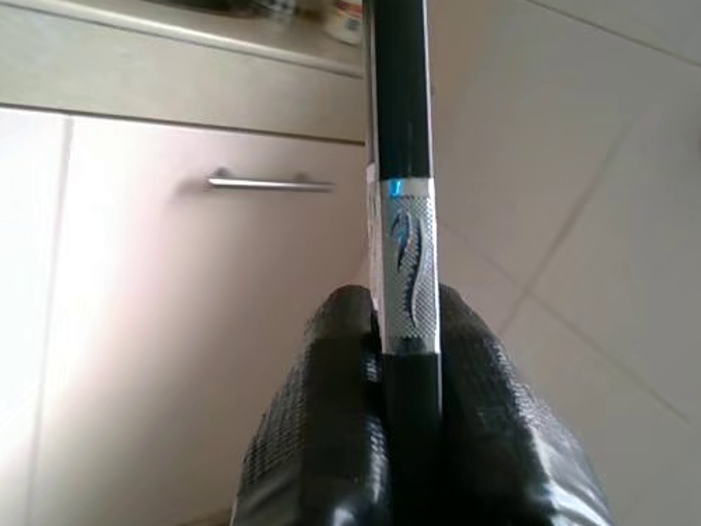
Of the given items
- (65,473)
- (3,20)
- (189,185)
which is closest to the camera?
(3,20)

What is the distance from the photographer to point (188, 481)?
0.849m

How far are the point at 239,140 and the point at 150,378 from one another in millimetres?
313

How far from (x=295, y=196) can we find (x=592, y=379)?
0.349 metres

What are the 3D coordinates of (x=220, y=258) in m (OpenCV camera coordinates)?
(-0.142, -0.005, 0.617)

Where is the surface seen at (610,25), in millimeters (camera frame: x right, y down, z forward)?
(227, -207, 499)

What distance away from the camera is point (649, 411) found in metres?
0.486

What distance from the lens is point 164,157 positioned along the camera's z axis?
0.508m

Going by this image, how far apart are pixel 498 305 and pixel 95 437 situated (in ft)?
1.633

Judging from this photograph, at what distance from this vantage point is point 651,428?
487 millimetres

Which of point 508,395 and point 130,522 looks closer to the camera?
point 508,395

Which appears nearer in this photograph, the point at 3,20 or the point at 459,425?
the point at 459,425

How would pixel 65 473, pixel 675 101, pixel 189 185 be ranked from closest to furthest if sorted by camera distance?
pixel 675 101
pixel 189 185
pixel 65 473

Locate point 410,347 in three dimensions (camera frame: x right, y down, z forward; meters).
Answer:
(0.007, 0.009, 0.064)

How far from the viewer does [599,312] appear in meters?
0.513

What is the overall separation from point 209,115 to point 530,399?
1.606 feet

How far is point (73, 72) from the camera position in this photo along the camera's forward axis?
1.382ft

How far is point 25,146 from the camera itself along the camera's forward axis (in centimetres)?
43.4

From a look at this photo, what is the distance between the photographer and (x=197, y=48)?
46.5 cm

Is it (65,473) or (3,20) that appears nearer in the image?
(3,20)

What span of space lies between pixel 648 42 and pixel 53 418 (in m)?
0.694

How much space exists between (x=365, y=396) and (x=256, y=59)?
486 mm

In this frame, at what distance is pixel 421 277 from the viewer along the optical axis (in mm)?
65
